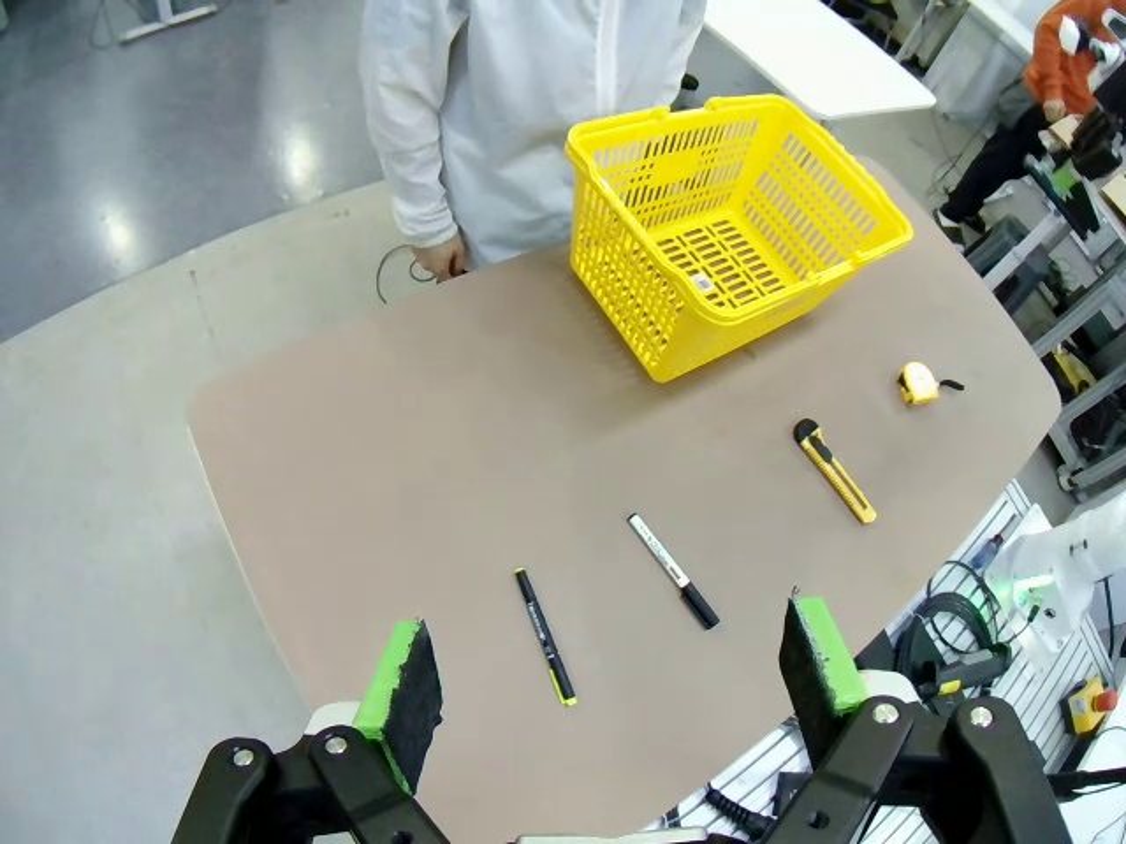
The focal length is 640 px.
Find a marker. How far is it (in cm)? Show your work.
Position in the image: (672, 572)
Edge pixels: (631, 515), (714, 626)
Apparent size = sqrt((714 - 631)^2 + (626 - 515)^2) = 139 px
True size ≈ 13.9 cm
Depth = focal length * true size / apparent size = 640 * 13.9 / 139 = 64.0 cm
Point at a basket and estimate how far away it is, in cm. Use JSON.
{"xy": [614, 280], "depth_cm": 64.7}
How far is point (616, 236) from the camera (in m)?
0.59
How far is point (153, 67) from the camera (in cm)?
207.8
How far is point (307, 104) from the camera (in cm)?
209.1
